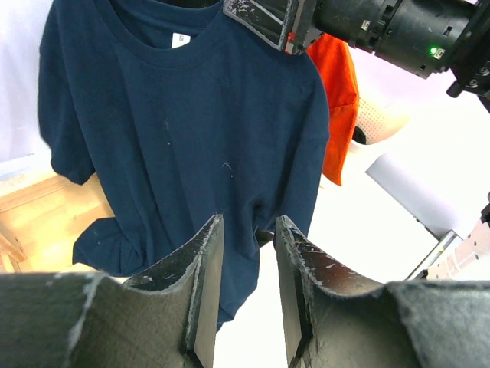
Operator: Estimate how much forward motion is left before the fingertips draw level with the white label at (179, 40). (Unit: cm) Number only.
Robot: 27.2
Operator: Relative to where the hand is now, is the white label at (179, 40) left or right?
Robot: left
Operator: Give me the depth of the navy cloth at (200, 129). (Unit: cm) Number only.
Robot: 39.5
